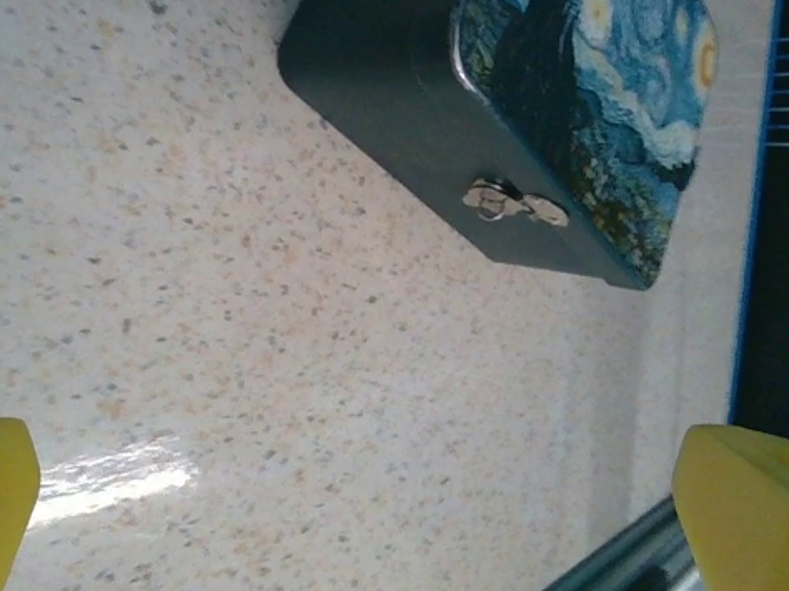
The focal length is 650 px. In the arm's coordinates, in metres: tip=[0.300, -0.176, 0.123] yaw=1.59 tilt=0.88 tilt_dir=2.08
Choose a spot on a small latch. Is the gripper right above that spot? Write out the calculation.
Small latch: at (513, 203)
Going straight down, the gripper lands at: (47, 317)
Offset right in the picture ≈ 0.143 m
Offset up in the picture ≈ 0.025 m
Picture right, in the arm's axes = (cos(yaw), sin(yaw)) = (cos(1.59), sin(1.59)) = (-0.019, 1.000)
Picture up, in the arm's axes = (-sin(yaw), cos(yaw)) = (-1.000, -0.019)
Move = offset right · picture right + offset up · picture up = 0.143 · (-0.019, 1.000) + 0.025 · (-1.000, -0.019) = (-0.028, 0.143) m
Goal = tip + move = (0.300, -0.176) + (-0.028, 0.143) = (0.272, -0.033) m
Length of the move = √((-0.028)² + 0.143²) = 0.146 m
Lined up (within 0.02 m)? 0.146 ≥ 0.02, so no
